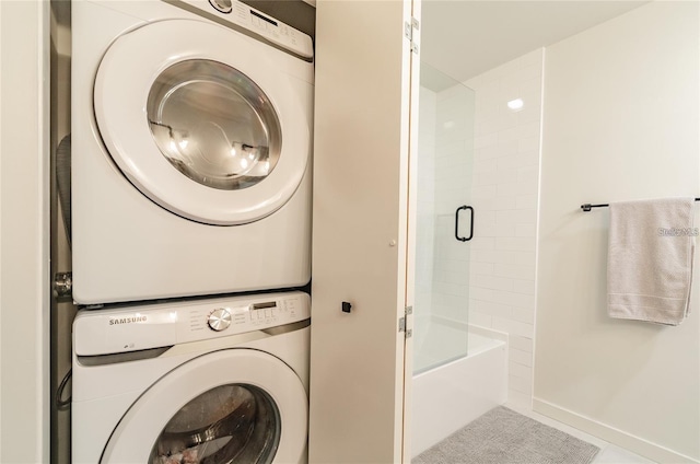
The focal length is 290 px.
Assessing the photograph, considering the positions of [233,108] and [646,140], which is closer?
[233,108]

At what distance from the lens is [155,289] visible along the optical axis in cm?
76

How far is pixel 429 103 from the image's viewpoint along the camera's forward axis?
2.06 meters

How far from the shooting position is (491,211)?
2119 mm

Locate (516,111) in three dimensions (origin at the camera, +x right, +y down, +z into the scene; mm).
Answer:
(1151, -834, 2004)

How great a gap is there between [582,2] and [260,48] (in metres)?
1.70

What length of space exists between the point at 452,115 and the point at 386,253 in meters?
1.84

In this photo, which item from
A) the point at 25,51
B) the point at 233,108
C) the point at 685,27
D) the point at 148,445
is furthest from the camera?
the point at 685,27

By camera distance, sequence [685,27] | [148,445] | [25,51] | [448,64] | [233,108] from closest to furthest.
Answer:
[25,51] → [148,445] → [233,108] → [685,27] → [448,64]

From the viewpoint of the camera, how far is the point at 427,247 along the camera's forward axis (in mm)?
2162

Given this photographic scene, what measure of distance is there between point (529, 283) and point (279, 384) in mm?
1727

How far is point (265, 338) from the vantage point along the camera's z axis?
91 centimetres

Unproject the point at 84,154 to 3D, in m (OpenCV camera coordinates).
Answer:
(-0.62, -0.18, 0.67)

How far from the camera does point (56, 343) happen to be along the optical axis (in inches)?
28.2

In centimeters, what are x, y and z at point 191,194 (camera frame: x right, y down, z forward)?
(-42, -10, 78)

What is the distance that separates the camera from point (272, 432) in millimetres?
957

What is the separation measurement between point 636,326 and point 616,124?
3.54 ft

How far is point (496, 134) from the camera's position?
6.91ft

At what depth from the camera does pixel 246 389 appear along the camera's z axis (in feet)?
3.02

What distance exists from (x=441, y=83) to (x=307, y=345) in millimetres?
1947

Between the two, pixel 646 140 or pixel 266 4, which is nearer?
pixel 266 4

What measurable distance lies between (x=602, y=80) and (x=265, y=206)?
6.55ft
